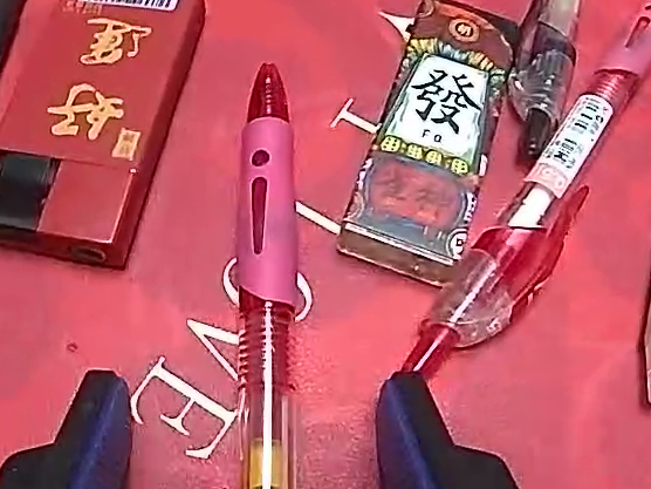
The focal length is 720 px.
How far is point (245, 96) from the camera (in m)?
0.159
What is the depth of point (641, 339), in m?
0.131
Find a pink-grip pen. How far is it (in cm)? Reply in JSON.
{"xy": [265, 344], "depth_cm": 12.6}
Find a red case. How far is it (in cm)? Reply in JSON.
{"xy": [86, 121], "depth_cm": 14.3}
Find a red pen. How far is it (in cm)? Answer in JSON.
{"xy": [546, 168], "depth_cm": 13.9}
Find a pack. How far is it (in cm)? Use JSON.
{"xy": [429, 133], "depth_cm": 14.2}
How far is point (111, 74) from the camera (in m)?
0.148
